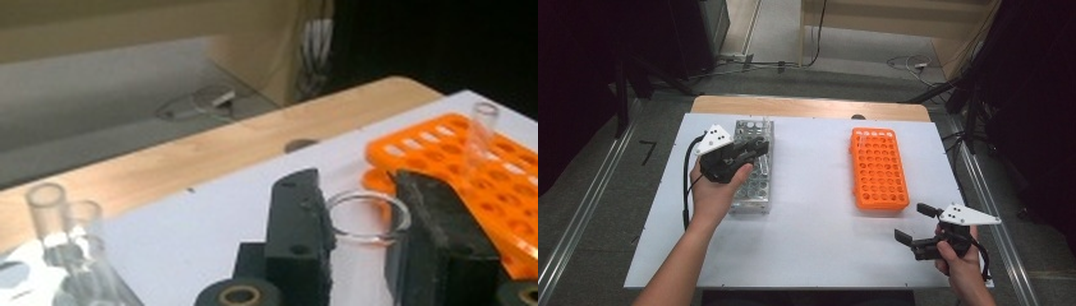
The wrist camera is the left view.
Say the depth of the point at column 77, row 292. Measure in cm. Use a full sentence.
Along the camera's viewing axis, the point at column 77, row 292 is 22.9 centimetres out.
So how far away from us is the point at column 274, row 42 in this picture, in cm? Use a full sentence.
The point at column 274, row 42 appears at a camera distance of 201.1 centimetres.
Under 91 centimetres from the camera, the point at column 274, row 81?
nope
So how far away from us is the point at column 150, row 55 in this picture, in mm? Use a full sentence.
The point at column 150, row 55 appears at a camera distance of 2478 millimetres.
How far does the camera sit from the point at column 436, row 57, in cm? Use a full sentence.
The distance from the camera to the point at column 436, row 57 is 143.7 centimetres.
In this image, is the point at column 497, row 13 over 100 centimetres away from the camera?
yep
